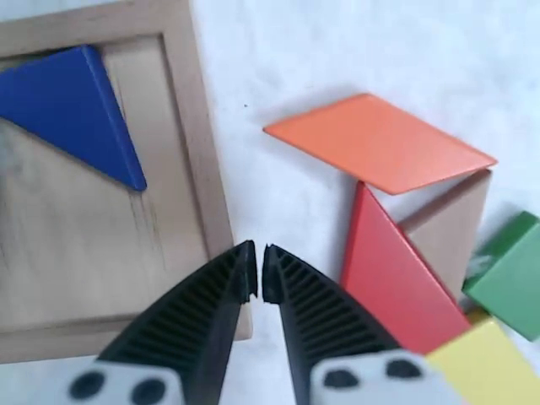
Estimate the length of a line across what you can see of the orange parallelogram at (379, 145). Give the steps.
Actual size: about 2.6 cm
Opposite edges: (362, 181), (398, 108)
Apparent size = sqrt((398 - 362)^2 + (181 - 108)^2) = 81 px
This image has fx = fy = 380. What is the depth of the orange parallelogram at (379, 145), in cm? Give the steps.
Distance from the camera = focal length * actual size / apparent size = 380 * 2.6 / 81 = 12.2 cm
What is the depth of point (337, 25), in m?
0.122
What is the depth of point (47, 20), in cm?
11.9
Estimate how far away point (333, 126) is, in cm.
12.5
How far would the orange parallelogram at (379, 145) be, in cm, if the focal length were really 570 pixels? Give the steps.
Distance from the camera = focal length * actual size / apparent size = 570 * 2.6 / 81 = 18.3 cm
